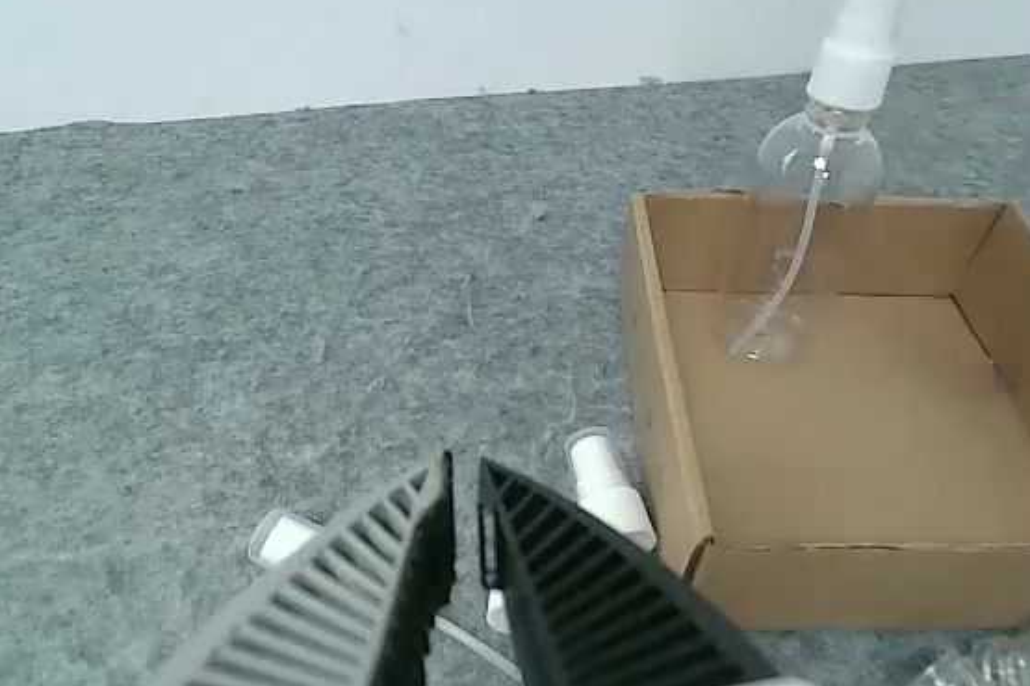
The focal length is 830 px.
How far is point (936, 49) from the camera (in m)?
0.54
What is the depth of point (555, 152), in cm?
44.5
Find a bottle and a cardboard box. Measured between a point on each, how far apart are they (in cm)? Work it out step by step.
Bottle: pixel (821, 156), depth ≈ 27.7 cm
Cardboard box: pixel (932, 471), depth ≈ 30.3 cm
Difference in the image plane ≈ 11.9 cm
Depth difference = 30.3 - 27.7 = 2.6 cm
Straight-line distance = √(difference in the image plane² + depth difference²) = √(11.9² + 2.6²) = 12.2 cm
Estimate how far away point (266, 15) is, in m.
0.43
